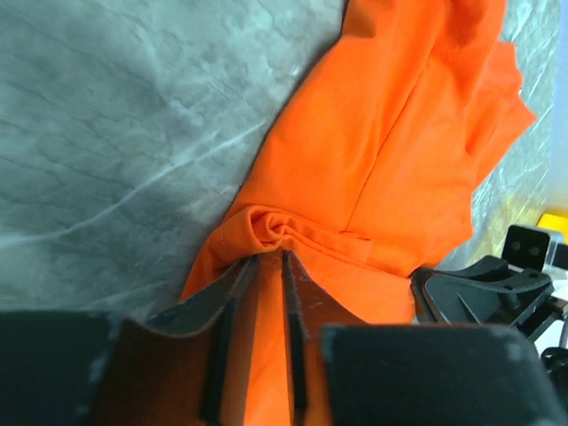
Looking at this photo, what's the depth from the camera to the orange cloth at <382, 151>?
7.2 in.

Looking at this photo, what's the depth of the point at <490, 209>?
15.1 in.

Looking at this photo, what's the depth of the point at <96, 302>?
4.5 in.

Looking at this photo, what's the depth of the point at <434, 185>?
9.0 in.

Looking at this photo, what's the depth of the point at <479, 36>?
7.0 in.

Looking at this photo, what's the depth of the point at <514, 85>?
10.1 in.

